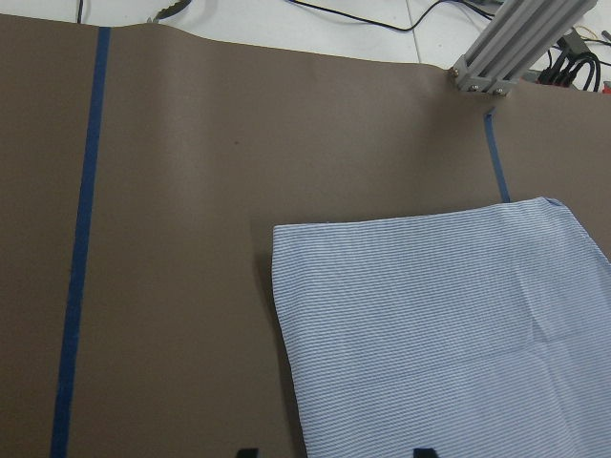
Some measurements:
Which is closest to the camera between the point at column 248, row 258 and the point at column 422, row 113? -> the point at column 248, row 258
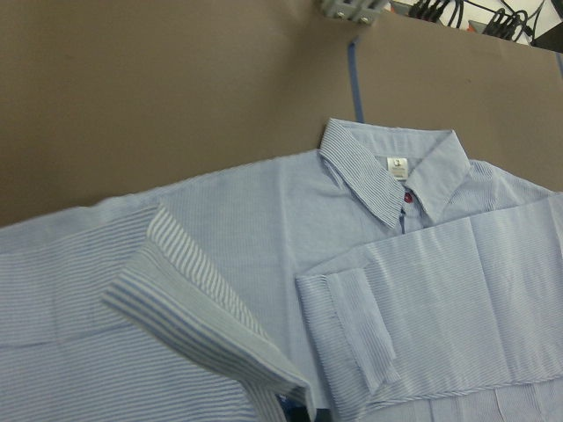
Which is closest to the camera between the point at column 380, row 112 and the point at column 60, row 395? -> the point at column 60, row 395
